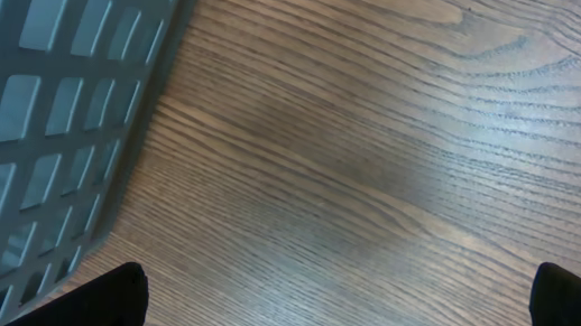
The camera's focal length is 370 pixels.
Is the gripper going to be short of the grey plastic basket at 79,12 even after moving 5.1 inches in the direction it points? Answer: No.
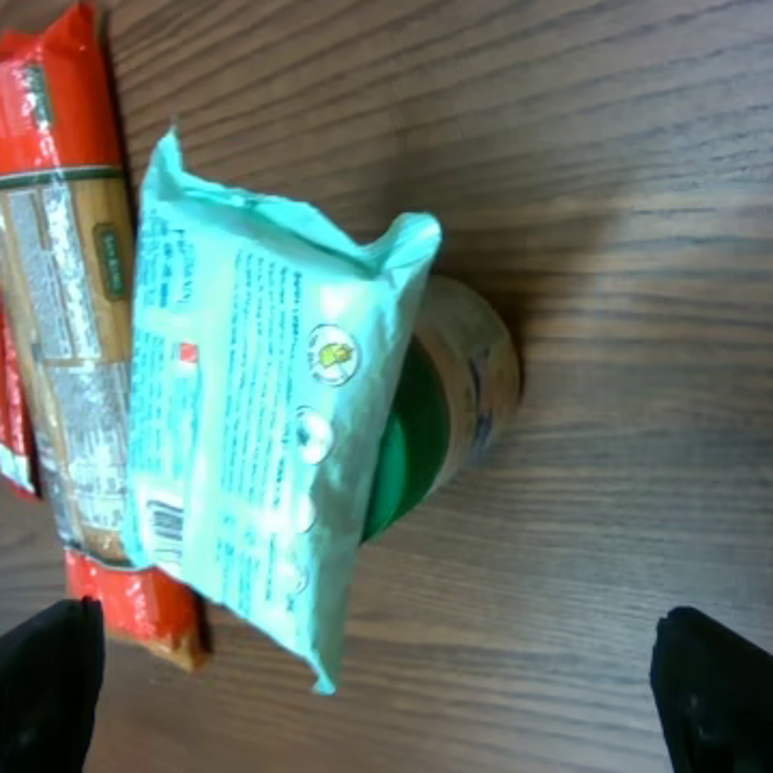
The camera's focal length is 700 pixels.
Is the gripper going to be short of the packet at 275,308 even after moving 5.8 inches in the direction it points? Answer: No.
